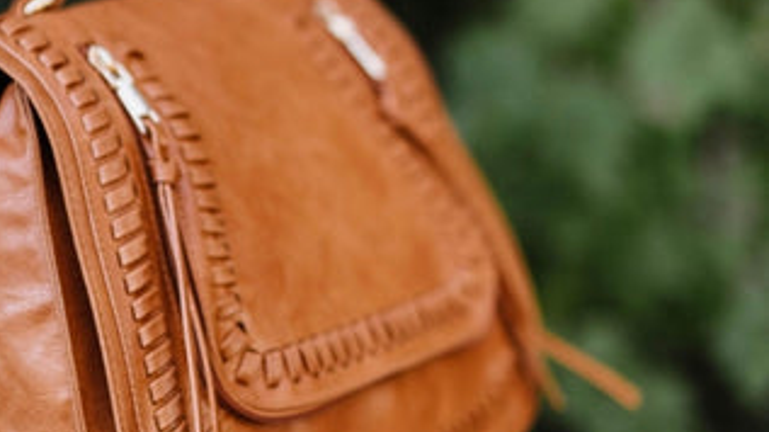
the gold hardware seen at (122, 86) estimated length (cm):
3.8
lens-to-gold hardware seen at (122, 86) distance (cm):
77.8
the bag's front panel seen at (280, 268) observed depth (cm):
80.6
